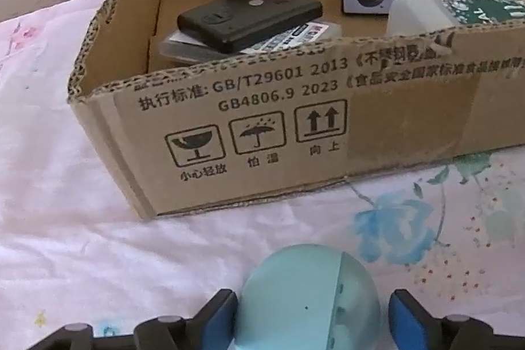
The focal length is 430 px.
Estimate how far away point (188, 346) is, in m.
0.098
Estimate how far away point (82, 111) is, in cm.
12.7
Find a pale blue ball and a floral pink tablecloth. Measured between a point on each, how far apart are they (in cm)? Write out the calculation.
Pale blue ball: pixel (305, 323), depth ≈ 13.5 cm
Floral pink tablecloth: pixel (4, 215), depth ≈ 18.4 cm
Offset across the image ≈ 16.5 cm
Depth offset = 18.4 - 13.5 = 4.9 cm
Straight-line distance = sqrt(offset across the image^2 + depth offset^2) = sqrt(16.5^2 + 4.9^2) = 17.2 cm
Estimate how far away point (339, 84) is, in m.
0.147
